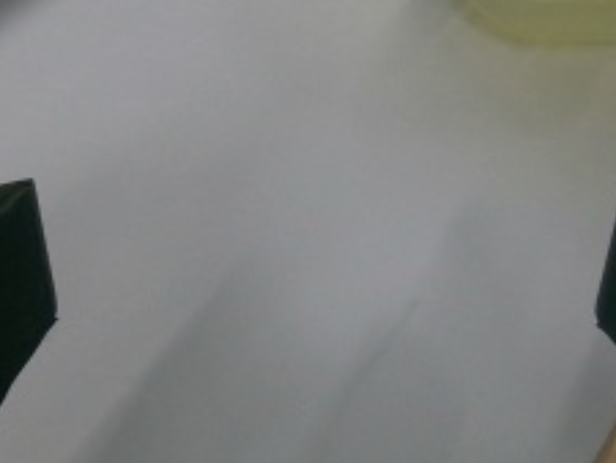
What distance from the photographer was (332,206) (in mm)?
145

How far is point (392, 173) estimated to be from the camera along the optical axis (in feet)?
0.489

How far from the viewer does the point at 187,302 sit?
0.133 m

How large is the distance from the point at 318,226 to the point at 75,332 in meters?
0.060

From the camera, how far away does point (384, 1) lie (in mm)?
178

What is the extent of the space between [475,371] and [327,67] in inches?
3.55

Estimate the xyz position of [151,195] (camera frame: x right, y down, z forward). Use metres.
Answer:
(-0.039, -0.009, 0.147)

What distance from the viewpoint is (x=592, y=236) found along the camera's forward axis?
14.0 cm

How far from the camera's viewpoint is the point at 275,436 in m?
0.119

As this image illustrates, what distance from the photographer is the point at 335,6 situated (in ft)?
0.582

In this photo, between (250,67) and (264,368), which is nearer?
(264,368)

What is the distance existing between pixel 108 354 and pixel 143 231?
0.031m

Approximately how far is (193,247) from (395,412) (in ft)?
0.191

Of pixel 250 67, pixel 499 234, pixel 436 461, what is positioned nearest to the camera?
pixel 436 461

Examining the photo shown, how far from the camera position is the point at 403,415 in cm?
12.1

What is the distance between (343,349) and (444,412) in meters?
0.024

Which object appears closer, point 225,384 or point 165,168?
point 225,384

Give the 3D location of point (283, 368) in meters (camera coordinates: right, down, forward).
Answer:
(-0.005, 0.029, 0.126)

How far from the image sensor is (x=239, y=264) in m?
0.137

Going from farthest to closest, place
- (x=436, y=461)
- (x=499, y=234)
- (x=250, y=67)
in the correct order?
(x=250, y=67), (x=499, y=234), (x=436, y=461)

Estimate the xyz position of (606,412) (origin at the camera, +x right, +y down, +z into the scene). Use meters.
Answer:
(0.060, 0.036, 0.122)

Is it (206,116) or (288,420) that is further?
(206,116)
